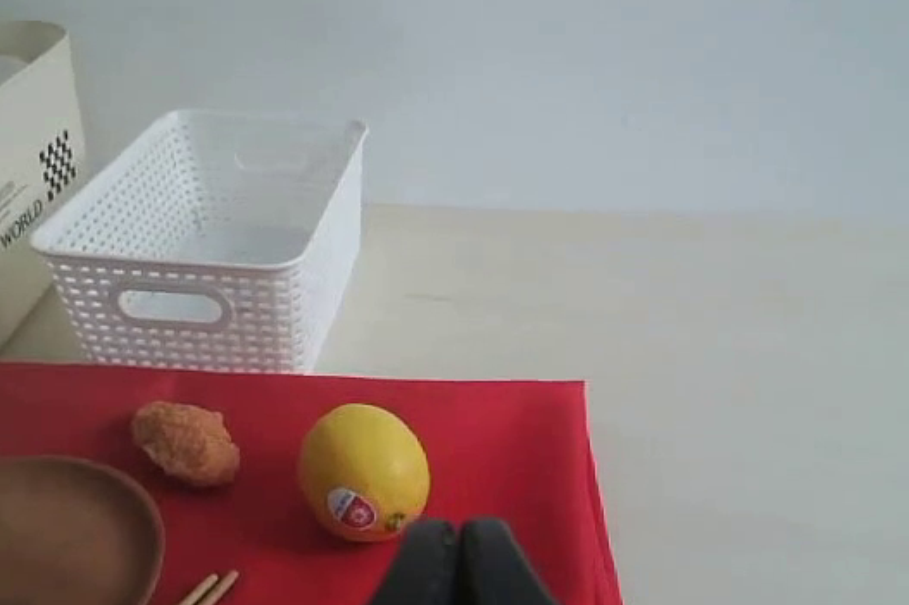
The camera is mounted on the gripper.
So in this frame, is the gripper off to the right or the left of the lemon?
right
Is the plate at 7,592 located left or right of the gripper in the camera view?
left
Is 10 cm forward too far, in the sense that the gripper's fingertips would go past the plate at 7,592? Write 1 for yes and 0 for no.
0
